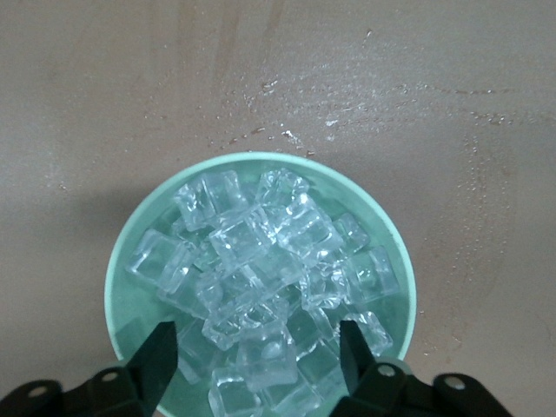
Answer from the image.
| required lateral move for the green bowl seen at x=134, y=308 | Left. |
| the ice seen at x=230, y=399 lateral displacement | 1.3 centimeters left. |
